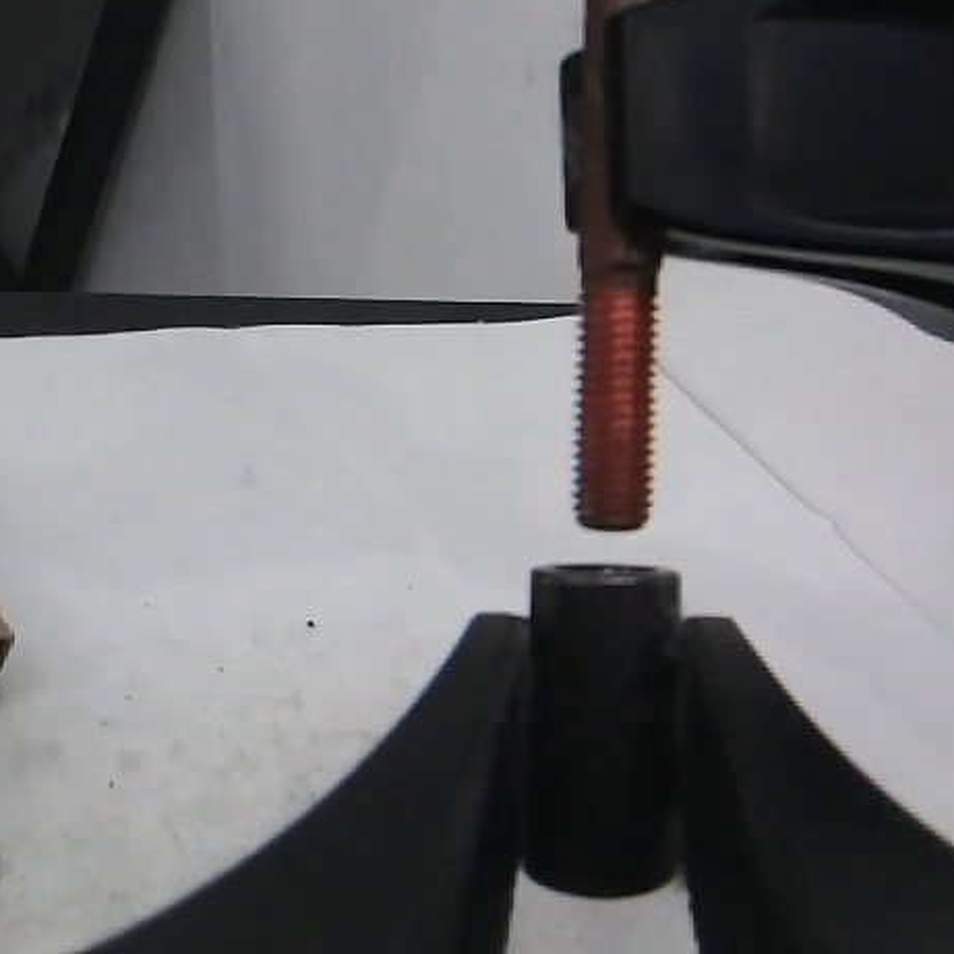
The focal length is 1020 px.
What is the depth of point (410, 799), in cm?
7.7
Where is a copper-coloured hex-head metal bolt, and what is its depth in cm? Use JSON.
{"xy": [613, 404], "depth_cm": 11.3}
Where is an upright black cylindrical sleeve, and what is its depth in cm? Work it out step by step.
Pixel: (601, 667)
Edge pixels: (599, 897), (603, 566)
Apparent size = √((603 - 599)² + (897 - 566)²) = 331 px
True size ≈ 3.3 cm
Distance from the camera = focal length · true size / apparent size = 1020 · 3.3 / 331 = 10.2 cm
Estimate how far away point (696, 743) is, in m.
0.10
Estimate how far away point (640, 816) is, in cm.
10.6
